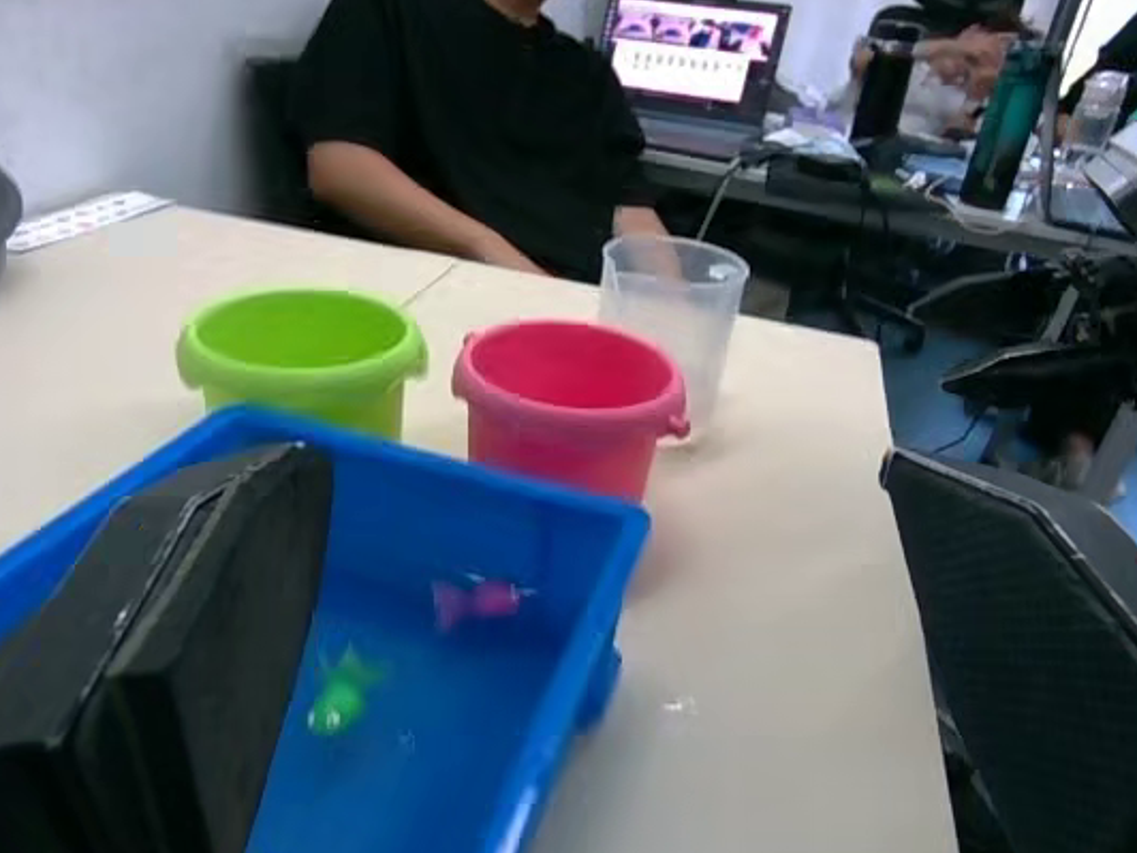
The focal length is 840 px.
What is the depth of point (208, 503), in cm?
7.4
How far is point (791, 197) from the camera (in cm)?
117.9
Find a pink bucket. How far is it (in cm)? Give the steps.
Location: (595, 415)
Edges: (453, 371), (687, 431)
Size in the image = √((687 − 453)² + (431 − 371)²) = 242 px
Physical size ≈ 11.5 cm
Distance = focal length × physical size / size in the image = 840 × 11.5 / 242 = 39.9 cm
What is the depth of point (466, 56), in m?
1.070
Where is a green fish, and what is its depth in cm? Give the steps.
Location: (338, 706)
Edges: (316, 735), (359, 658)
Size in the image = √((359 − 316)² + (735 − 658)²) = 88 px
Physical size ≈ 3.5 cm
Distance = focal length × physical size / size in the image = 840 × 3.5 / 88 = 33.4 cm
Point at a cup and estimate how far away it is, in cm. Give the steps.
Location: (699, 304)
Edges: (599, 312), (727, 345)
Size in the image = √((727 − 599)² + (345 − 312)²) = 132 px
Physical size ≈ 8.6 cm
Distance = focal length × physical size / size in the image = 840 × 8.6 / 132 = 54.7 cm
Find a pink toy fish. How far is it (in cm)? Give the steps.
Location: (490, 599)
Edges: (435, 607), (520, 603)
Size in the image = √((520 − 435)² + (607 − 603)²) = 85 px
Physical size ≈ 3.7 cm
Distance = focal length × physical size / size in the image = 840 × 3.7 / 85 = 36.6 cm
